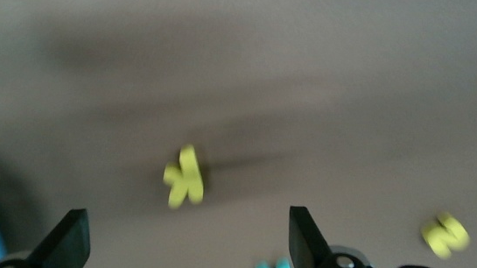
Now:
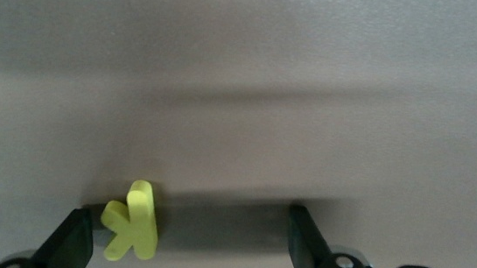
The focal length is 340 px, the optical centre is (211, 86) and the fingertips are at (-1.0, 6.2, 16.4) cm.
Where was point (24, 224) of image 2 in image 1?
[108, 187]
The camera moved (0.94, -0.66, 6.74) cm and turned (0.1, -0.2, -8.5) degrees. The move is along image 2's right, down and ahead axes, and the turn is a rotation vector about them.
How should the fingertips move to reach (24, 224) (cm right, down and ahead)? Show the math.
Same point in image 1: (108, 187)
Lens distortion: small
Without the rotation = (108, 187) rotated by (-0.1, 0.2, 8.5) degrees = (95, 171)
Parallax in x = 95 - 24 = 71 px
Pixels from centre = 95 - 211 = -116 px
Depth = (focal length * move right - pixels from centre * move ahead) / parallax = (340 * 0.94 - (-116) * 6.74) / 71 = (319.6 - (-781.84)) / 71 = 1101.44 / 71 = 15.5 cm
Right of the camera: about -8.7 cm
Down from the camera: about 6.4 cm
From the fingertips = (right, down, depth) - fingertips = (-8.7, 6.4, 15.5) - (-1.0, 6.2, 16.4) = (-7.7, 0.2, -0.9) cm
If I closed now, would that point be between the fingertips? no
